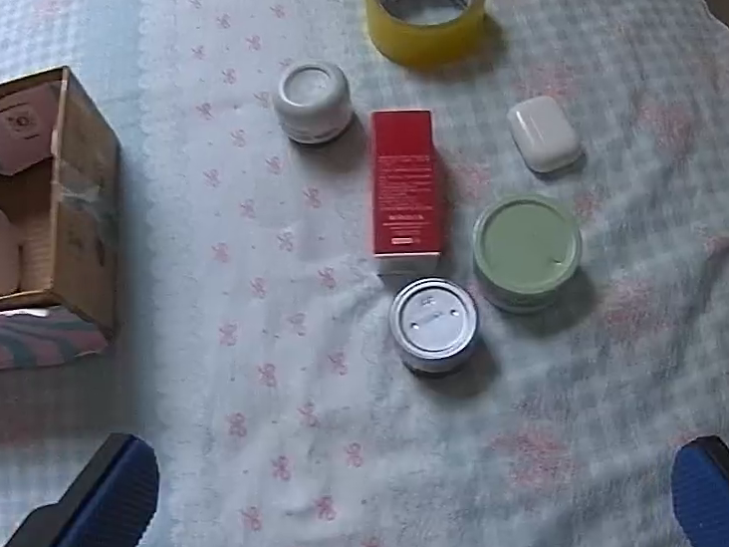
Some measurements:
[request] The white rounded earbud case vs the silver-lidded little jar seen at <435, 328>, which is nearer the lens?
A) the silver-lidded little jar B) the white rounded earbud case
[reply] A
[request] What would you say the width of the pale green round tin is?
A) 6.6 cm B) 13.9 cm
[reply] A
[request] What depth does the camera see the red rectangular carton at?
A) 22.2 cm B) 38.2 cm
[reply] B
[request] Ignore everything else; how wide is the silver-lidded little jar seen at <435, 328>?
A) 5.1 cm B) 10.6 cm
[reply] A
[request] Am I right that the small white-capped jar seen at <314, 102> is wider than 3 cm?
A) No B) Yes
[reply] B
